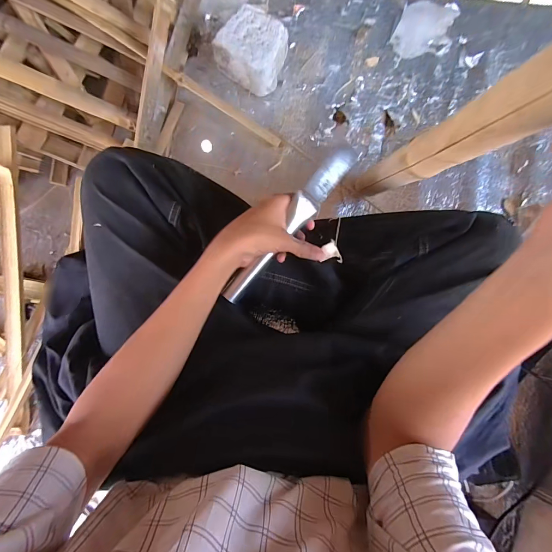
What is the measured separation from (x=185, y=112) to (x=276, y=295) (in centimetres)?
46.0

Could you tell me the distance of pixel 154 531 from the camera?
24.2cm

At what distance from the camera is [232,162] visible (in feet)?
2.126

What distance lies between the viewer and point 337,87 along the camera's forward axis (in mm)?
679

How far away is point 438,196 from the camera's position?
61.2 cm

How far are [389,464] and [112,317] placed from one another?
1.217 feet

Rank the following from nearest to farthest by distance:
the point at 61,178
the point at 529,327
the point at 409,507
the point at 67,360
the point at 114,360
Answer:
the point at 529,327, the point at 409,507, the point at 114,360, the point at 67,360, the point at 61,178

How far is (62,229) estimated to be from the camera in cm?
64.9

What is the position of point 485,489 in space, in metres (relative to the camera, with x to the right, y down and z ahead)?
(0.328, 0.335, 0.502)

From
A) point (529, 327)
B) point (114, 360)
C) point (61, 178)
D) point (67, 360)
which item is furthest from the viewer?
point (61, 178)

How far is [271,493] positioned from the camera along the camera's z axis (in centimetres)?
30.0

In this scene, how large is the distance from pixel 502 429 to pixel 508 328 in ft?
0.861

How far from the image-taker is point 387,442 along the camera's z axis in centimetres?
33.9

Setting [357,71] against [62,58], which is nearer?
[62,58]

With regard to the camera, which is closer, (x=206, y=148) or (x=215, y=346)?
(x=215, y=346)

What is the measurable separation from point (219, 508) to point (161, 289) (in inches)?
9.75

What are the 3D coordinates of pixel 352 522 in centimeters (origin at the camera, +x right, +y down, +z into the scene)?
(7.5, 24.3, 31.6)

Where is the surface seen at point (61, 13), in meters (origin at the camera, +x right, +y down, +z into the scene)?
(-0.405, -0.495, 0.604)

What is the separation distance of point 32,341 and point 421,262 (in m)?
0.657

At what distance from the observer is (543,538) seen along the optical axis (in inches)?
16.30

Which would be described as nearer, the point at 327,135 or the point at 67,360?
the point at 67,360

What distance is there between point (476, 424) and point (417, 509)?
169 millimetres

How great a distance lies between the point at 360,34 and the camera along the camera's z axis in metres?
0.701
